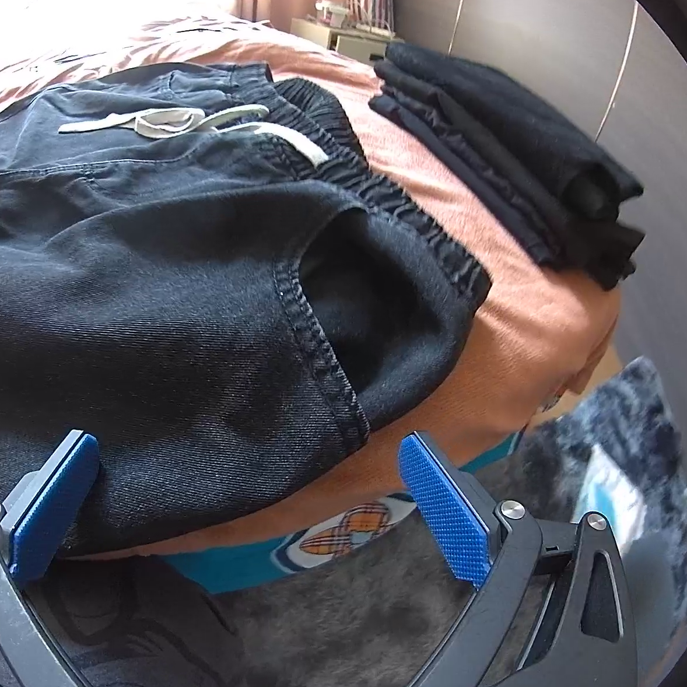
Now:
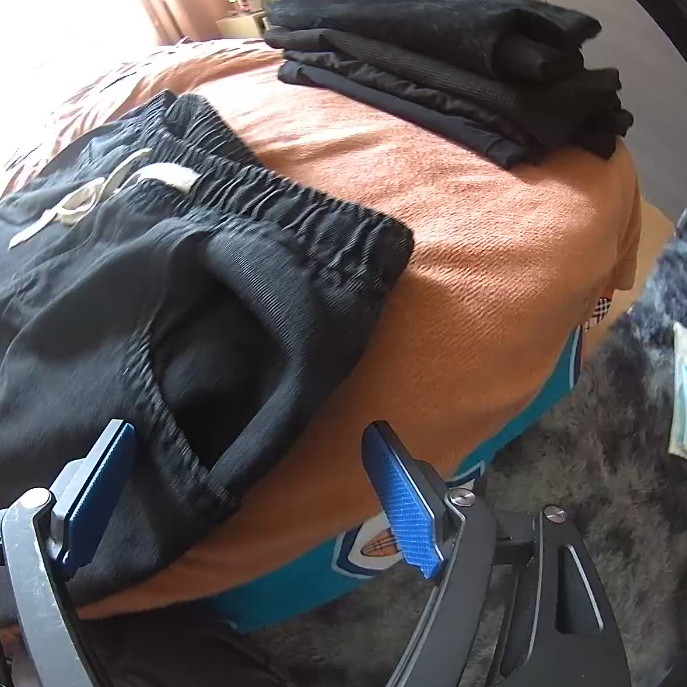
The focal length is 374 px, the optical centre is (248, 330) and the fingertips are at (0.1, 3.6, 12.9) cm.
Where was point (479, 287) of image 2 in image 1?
[511, 339]
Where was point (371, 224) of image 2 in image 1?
[473, 264]
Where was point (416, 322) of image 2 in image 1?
[472, 346]
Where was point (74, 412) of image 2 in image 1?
[209, 313]
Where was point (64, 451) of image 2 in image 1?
[186, 352]
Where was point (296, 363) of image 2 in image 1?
[450, 338]
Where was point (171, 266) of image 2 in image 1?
[329, 223]
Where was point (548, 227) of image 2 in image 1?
[557, 319]
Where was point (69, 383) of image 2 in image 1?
[190, 284]
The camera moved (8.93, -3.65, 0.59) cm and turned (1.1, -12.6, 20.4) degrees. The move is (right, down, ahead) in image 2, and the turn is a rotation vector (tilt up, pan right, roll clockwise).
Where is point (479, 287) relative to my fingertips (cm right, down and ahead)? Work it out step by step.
Same point in image 1: (511, 339)
Lens distortion: too large to triangulate
Depth by eye ≈ 14.4 cm
Right of the camera ≈ 10.4 cm
Down from the camera ≈ -1.9 cm
Offset = (right, down, depth) - fingertips = (10.4, -1.9, 14.4) - (0.1, 3.6, 12.9) = (10.3, -5.5, 1.5) cm
Would closing now pinch that exact spot? no
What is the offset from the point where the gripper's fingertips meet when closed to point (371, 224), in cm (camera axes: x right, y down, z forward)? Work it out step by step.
Same point in image 1: (473, 264)
Lens distortion: too large to triangulate
Depth by eye ≈ 14.8 cm
Right of the camera ≈ 5.2 cm
Down from the camera ≈ -4.5 cm
Offset = (right, down, depth) - fingertips = (5.2, -4.5, 14.8) - (0.1, 3.6, 12.9) = (5.1, -8.1, 1.9) cm
Would closing now pinch that exact spot? no
